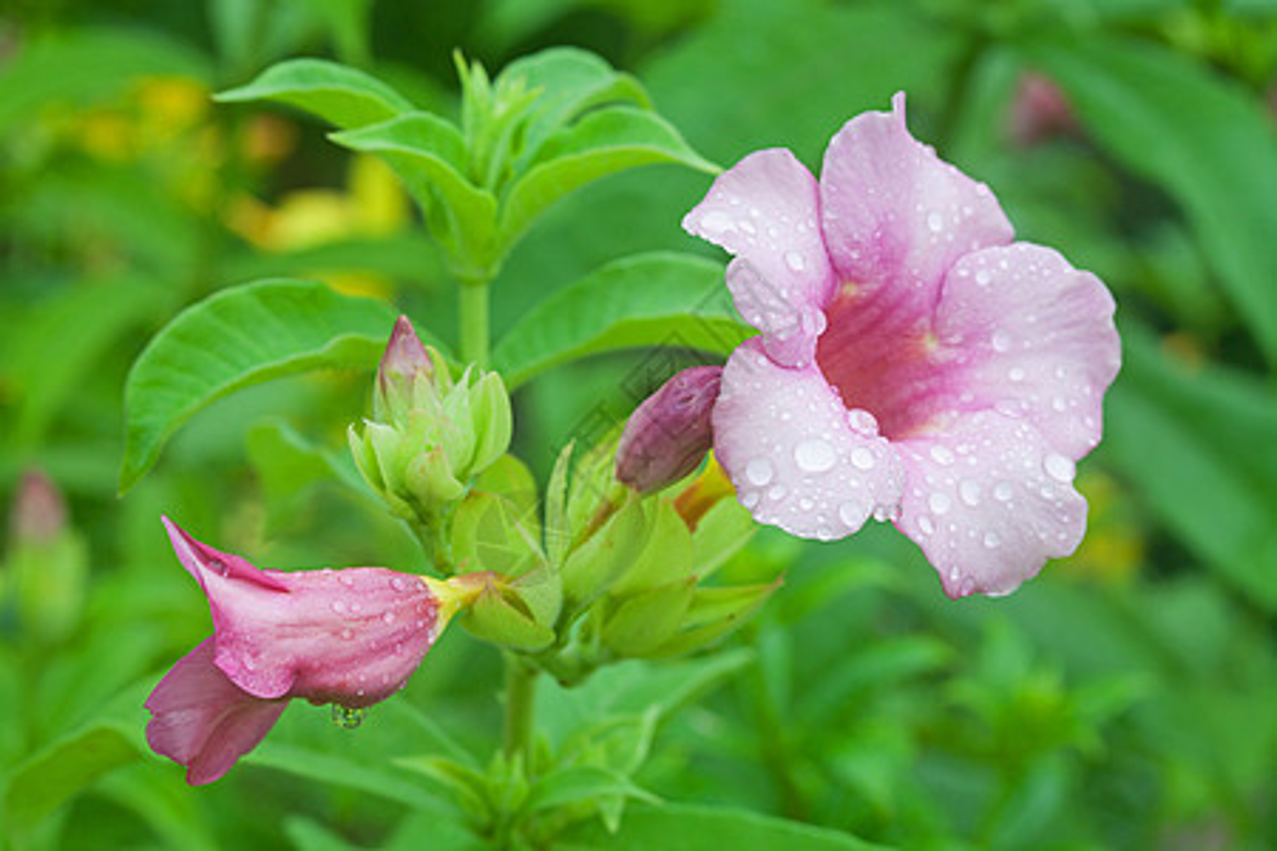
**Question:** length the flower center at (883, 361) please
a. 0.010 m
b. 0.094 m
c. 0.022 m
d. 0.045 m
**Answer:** c

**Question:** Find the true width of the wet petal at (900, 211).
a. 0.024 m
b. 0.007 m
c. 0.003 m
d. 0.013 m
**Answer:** a

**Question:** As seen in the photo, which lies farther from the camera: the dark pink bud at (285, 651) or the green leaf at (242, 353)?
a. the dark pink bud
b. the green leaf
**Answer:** b

